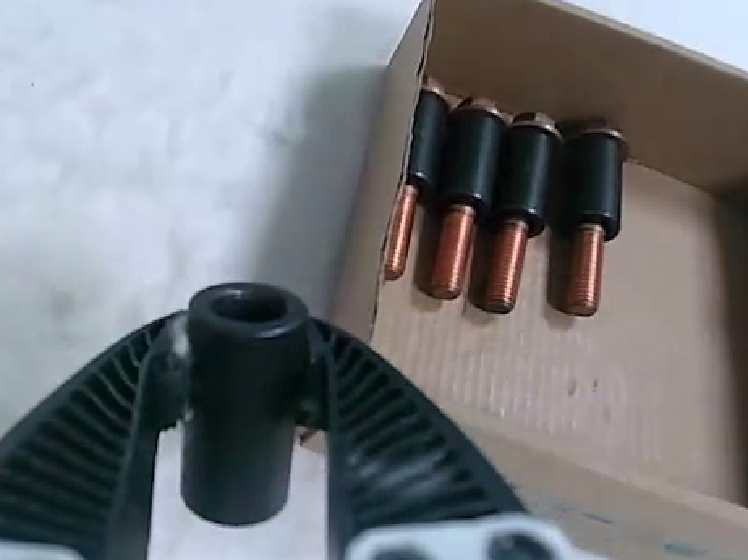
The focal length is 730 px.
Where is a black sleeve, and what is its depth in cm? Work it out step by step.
Location: (243, 403)
Edge pixels: (246, 525), (253, 283)
Span in pixels = sqrt((253 - 246)^2 + (525 - 283)^2) = 242 px
True span: about 4.5 cm
Depth = focal length * true span / span in pixels = 730 * 4.5 / 242 = 13.6 cm
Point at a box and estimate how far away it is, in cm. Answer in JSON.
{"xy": [588, 403], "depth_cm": 21.9}
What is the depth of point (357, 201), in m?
0.237
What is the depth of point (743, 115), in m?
0.241
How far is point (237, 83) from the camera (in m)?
0.250
